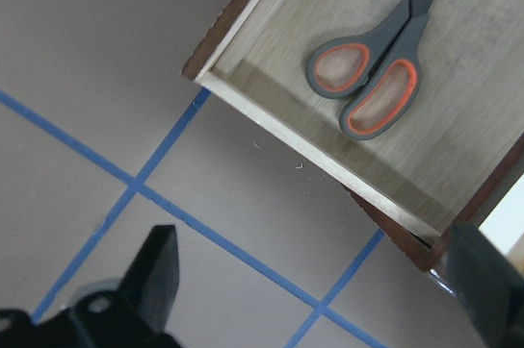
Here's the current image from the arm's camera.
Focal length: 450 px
Question: Which horizontal and vertical shift centers the end effector on the scissors?
Answer: Right by 5.2 cm / up by 4.6 cm.

Question: Compute the distance along the gripper's forward axis from the finger tips to the scissors.
Answer: About 17.4 cm.

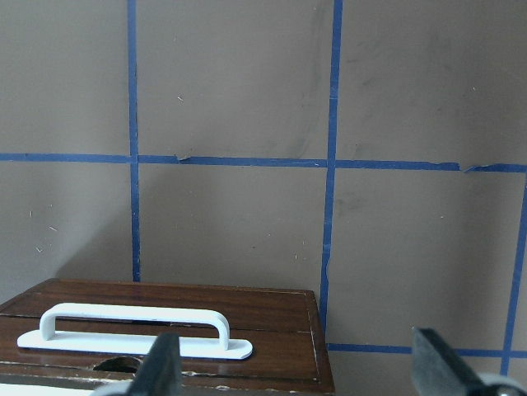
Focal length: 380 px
Question: Compute the distance along the gripper's forward axis from the finger tips to the white bar handle.
Answer: About 16.2 cm.

